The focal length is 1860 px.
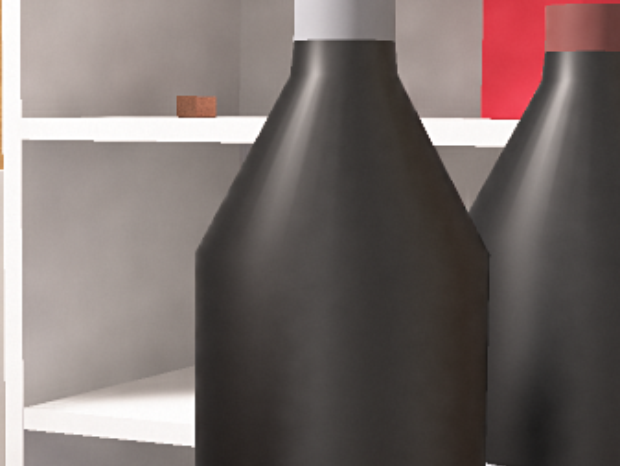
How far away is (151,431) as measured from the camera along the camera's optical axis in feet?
2.643

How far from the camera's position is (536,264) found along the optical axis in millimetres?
621

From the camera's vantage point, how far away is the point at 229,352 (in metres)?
0.532

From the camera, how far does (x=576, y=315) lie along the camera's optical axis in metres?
0.617

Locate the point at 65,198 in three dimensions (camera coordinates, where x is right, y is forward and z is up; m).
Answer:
(-0.113, 0.860, 0.016)

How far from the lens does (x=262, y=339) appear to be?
0.524 meters

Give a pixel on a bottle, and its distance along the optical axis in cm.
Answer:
[593,413], 61.9 cm

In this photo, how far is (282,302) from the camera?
0.520m

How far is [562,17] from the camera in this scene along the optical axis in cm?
64.4

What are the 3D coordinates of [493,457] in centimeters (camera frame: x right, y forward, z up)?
(6.3, 63.4, -7.6)

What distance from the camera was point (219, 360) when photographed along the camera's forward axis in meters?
0.536
